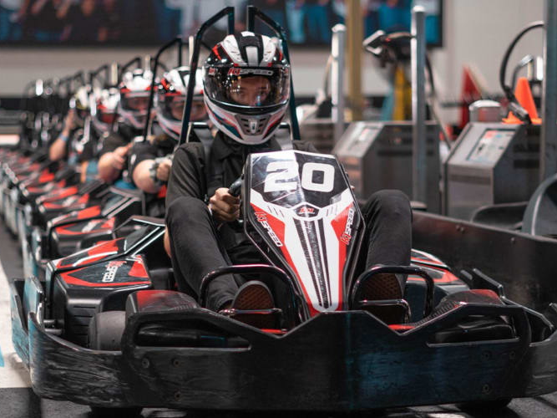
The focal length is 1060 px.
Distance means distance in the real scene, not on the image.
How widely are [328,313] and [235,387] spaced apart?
294 millimetres

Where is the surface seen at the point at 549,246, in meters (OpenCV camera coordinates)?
(0.97, 0.13, 3.82)

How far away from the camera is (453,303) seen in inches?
109

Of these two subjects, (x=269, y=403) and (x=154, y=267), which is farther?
(x=154, y=267)

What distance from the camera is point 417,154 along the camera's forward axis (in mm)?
6265

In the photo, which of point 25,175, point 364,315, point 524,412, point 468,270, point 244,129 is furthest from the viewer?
point 25,175

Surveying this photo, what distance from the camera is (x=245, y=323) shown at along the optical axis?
2584mm

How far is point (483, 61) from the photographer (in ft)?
65.5

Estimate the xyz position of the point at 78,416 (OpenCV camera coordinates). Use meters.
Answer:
(-0.56, 0.58, 2.94)

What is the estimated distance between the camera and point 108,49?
63.0 feet

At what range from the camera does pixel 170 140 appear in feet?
17.0

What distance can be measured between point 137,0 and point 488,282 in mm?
16422

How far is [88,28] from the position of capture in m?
18.9

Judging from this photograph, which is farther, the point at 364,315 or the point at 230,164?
the point at 230,164

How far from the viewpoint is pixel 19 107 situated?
769 inches

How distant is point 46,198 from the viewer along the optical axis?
6880 mm

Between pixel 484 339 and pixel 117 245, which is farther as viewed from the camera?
pixel 117 245

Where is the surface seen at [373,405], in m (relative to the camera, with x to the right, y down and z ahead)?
(0.23, 0.47, 2.54)

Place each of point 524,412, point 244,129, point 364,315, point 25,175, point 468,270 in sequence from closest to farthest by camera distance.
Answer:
point 364,315, point 524,412, point 244,129, point 468,270, point 25,175

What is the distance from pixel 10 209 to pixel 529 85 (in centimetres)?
421

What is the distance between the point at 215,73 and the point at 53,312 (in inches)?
37.1

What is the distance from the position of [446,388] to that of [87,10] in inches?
671

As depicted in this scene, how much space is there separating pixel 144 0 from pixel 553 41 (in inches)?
580
